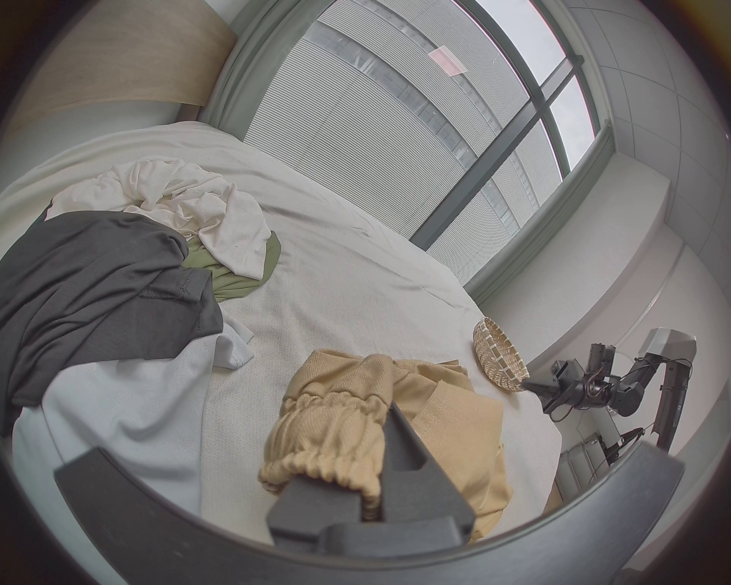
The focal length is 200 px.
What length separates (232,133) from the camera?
0.68 metres

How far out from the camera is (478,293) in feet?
5.77

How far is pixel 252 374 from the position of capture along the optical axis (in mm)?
166

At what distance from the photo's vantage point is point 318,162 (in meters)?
0.96

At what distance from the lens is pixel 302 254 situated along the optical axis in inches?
14.18

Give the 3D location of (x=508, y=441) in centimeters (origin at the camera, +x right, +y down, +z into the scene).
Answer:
(32.9, 34.2, 32.0)

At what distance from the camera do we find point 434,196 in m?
1.32

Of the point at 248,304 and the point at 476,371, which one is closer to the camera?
the point at 248,304

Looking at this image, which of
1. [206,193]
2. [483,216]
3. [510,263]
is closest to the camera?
[206,193]

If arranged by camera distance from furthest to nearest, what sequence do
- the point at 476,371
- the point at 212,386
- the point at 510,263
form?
the point at 510,263 → the point at 476,371 → the point at 212,386

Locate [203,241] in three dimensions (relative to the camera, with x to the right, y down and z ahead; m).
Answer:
(-0.197, -0.063, 0.194)

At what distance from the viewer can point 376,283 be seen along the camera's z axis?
1.540 feet

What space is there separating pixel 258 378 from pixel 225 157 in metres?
0.67

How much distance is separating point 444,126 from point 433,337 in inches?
52.43

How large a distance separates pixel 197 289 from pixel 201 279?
1.6cm

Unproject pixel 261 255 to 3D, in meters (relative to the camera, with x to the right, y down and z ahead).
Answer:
(-0.150, -0.054, 0.262)

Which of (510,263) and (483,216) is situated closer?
(483,216)

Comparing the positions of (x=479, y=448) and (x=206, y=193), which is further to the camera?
(x=206, y=193)

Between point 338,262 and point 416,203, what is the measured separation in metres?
1.15

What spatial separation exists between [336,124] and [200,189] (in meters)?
1.02

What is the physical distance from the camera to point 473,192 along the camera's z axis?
3.917ft

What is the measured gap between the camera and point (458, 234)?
4.685ft

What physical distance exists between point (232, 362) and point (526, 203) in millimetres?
2119
